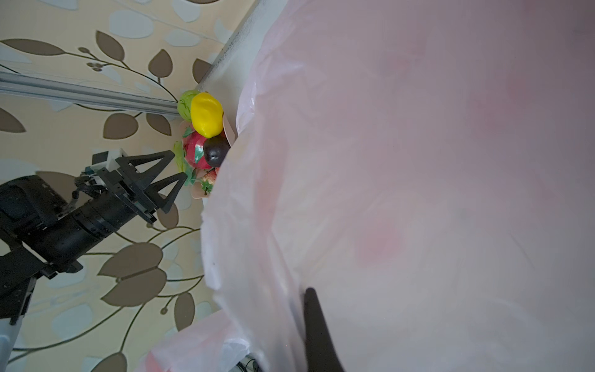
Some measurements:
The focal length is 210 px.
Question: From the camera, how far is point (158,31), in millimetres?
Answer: Around 456 millimetres

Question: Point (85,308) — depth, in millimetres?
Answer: Around 485 millimetres

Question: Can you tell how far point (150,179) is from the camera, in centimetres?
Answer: Around 33 centimetres

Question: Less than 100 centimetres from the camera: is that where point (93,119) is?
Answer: Yes

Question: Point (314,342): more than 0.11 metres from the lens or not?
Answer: No

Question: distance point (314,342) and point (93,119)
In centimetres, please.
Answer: Around 80 centimetres

